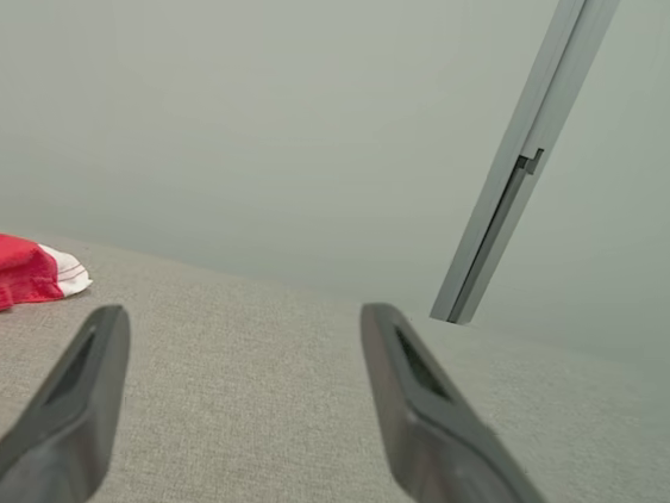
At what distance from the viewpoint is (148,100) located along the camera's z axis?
0.704 metres

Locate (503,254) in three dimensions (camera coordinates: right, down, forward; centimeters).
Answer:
(23.1, 0.6, 84.4)

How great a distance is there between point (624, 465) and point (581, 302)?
1.747 ft

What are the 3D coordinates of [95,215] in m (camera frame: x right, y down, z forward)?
(-0.318, -0.049, 0.748)

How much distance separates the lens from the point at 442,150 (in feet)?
2.519

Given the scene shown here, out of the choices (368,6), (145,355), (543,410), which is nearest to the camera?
(145,355)

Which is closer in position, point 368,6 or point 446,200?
point 368,6

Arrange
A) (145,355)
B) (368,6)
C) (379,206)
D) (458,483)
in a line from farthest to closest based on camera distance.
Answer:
(379,206), (368,6), (145,355), (458,483)

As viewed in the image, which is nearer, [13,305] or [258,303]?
[13,305]

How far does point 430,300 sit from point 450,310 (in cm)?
3.8

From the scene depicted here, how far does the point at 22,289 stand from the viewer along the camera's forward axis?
0.353 metres

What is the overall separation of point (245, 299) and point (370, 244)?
0.374m

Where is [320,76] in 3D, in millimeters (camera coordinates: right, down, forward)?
(-19, -209, 717)

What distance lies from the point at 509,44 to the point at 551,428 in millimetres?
493

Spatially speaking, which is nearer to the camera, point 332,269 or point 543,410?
point 543,410

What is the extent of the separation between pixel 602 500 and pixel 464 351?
0.524ft

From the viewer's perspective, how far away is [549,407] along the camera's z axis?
1.398 ft

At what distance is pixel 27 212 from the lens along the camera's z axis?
0.721 m

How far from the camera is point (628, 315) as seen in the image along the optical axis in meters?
0.892

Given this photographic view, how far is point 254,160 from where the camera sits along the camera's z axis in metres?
0.745

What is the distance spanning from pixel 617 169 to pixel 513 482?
32.42 inches

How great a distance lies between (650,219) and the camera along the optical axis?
83.8cm

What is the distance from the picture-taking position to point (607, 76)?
76.3 cm
